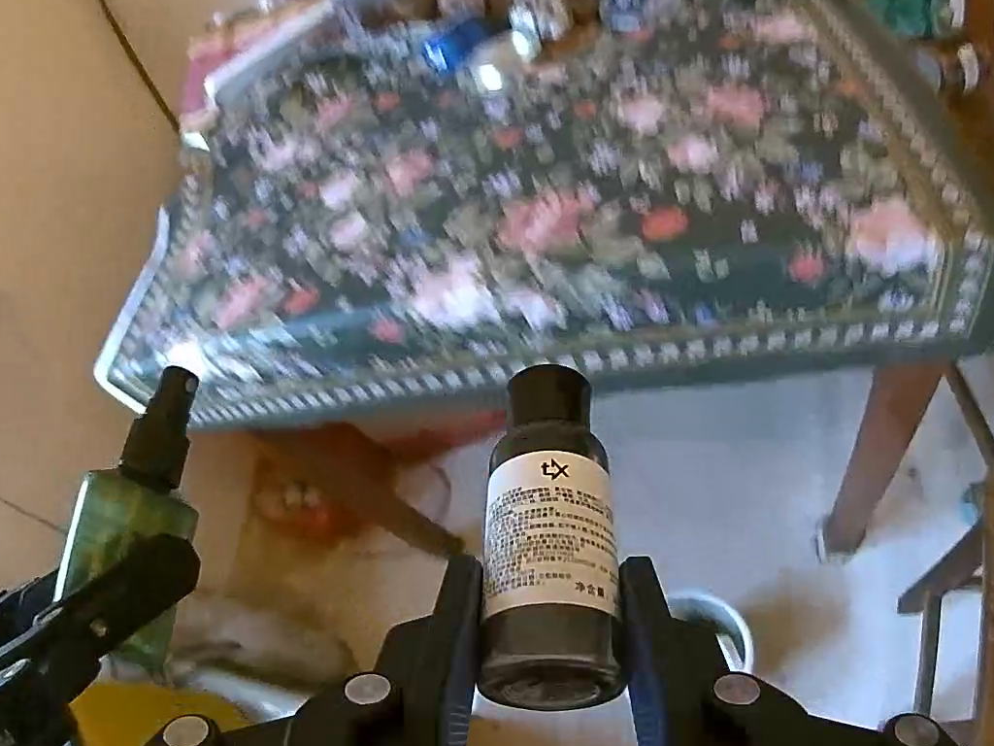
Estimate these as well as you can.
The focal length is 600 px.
Seen from the camera, the dark floral cloth at pixel (560, 244) lies at a depth of 343 mm.
Width-wise, the white printed label at pixel (552, 555) comes in at 25 mm.
